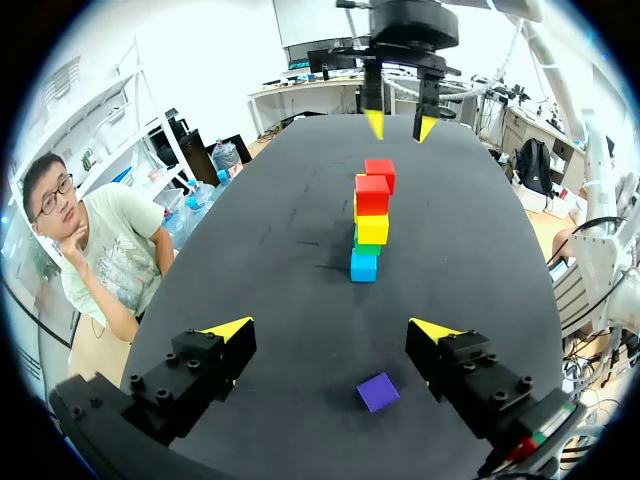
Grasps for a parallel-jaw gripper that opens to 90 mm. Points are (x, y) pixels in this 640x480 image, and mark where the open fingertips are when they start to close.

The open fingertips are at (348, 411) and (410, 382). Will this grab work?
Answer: Yes

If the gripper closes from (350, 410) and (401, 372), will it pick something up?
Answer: Yes

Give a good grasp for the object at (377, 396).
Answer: [[353, 404], [399, 379]]

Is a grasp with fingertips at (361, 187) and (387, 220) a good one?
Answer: No

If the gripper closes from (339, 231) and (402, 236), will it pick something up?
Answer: No

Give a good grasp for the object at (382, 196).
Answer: [[348, 198], [400, 205]]

